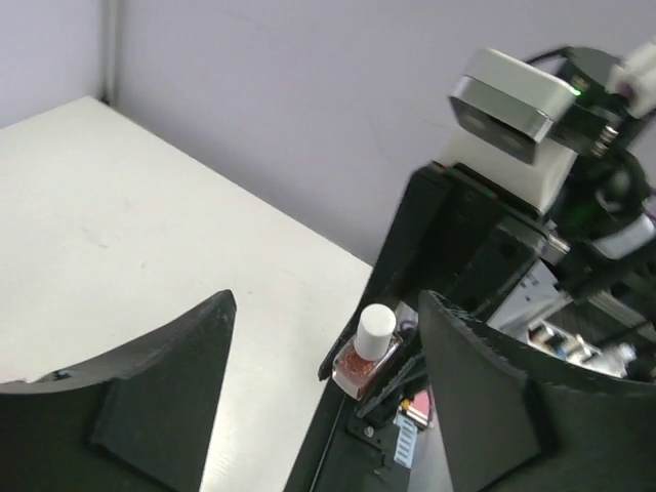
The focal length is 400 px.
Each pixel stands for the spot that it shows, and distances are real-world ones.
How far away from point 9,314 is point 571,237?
0.630 m

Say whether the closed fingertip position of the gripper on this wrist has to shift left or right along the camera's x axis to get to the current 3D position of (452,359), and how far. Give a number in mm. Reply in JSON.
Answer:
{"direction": "right", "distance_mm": 35}

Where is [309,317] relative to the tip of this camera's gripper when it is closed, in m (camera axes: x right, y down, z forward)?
(-0.036, 0.096, 0.554)

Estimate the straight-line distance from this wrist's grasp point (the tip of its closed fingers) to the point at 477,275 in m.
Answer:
0.085

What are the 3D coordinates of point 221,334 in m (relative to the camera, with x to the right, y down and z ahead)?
(-0.036, 0.027, 0.133)

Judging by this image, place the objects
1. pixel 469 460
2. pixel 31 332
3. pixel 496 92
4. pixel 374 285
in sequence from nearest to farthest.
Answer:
pixel 469 460
pixel 496 92
pixel 374 285
pixel 31 332

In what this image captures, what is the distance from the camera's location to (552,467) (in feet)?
0.213

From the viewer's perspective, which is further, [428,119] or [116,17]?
[116,17]

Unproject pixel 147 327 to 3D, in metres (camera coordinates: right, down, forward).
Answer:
(-0.263, 0.108, 0.572)

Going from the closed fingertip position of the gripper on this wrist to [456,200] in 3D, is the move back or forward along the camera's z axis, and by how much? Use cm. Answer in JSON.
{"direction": "forward", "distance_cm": 5.6}

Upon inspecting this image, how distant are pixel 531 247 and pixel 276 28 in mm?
654

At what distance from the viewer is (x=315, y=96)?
2.390 ft

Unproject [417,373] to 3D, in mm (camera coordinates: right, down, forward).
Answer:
(50, 70, 231)

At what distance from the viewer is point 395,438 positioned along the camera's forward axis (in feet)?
2.025

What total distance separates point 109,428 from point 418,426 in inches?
26.19

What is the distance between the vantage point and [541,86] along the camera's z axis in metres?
0.154

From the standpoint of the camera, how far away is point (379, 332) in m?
0.178

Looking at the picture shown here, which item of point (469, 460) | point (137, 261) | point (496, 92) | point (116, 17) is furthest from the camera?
point (116, 17)

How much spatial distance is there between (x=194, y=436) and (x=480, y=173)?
0.173 m

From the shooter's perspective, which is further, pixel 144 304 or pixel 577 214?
pixel 144 304

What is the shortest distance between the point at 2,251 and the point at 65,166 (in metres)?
0.198

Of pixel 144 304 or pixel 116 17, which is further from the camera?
pixel 116 17

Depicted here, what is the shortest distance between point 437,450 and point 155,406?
66.5 cm

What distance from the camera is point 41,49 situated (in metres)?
0.681

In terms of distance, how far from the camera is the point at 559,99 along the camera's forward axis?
152 millimetres

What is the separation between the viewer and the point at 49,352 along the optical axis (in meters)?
0.500

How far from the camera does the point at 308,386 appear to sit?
62.1 centimetres
